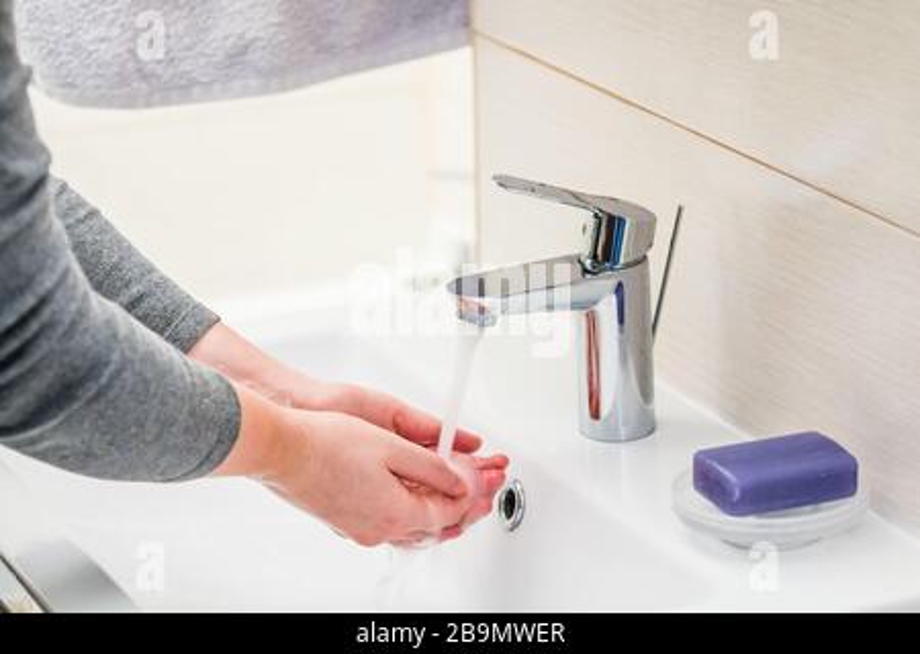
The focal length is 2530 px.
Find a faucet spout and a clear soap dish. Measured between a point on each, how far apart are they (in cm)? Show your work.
Faucet spout: pixel (591, 307), depth ≈ 157.1 cm
Clear soap dish: pixel (767, 522), depth ≈ 145.2 cm
Difference in the image plane ≈ 15.6 cm
Depth difference = 157.1 - 145.2 = 11.9 cm
Total distance = √(difference in the image plane² + depth difference²) = √(15.6² + 11.9²) = 19.6 cm
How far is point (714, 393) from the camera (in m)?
1.630
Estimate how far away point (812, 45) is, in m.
1.465
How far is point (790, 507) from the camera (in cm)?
145.5
